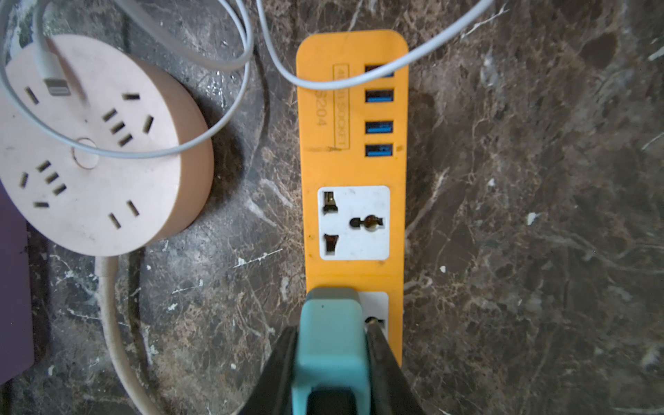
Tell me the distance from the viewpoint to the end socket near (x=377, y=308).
4.5 in.
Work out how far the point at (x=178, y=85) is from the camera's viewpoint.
5.1 in.
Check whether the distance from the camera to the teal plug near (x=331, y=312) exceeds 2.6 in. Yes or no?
Yes.
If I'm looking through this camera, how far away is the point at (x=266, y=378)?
2.6 in.
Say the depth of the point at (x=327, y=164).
4.2 in.
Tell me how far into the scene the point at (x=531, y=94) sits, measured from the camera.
4.9 in.
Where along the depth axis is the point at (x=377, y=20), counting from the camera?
4.9 in.
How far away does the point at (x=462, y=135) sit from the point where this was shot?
5.1 in.
